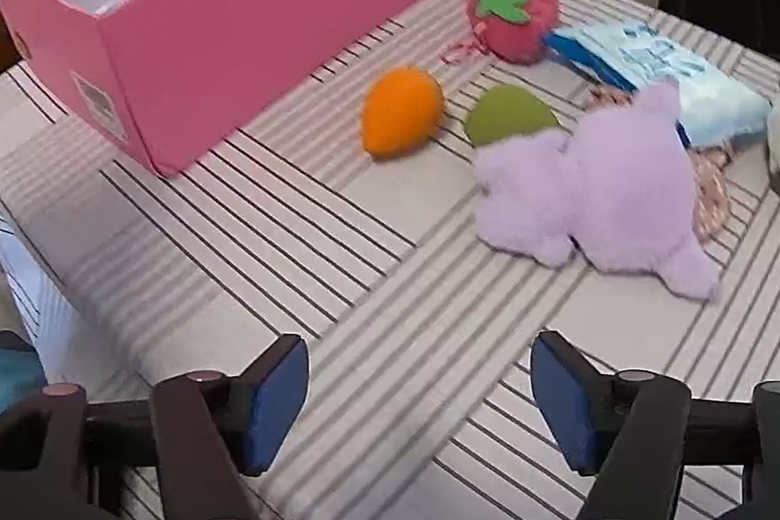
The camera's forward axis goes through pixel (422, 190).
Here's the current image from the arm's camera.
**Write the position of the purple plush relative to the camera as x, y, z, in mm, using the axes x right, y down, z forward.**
(73, -4, 271)

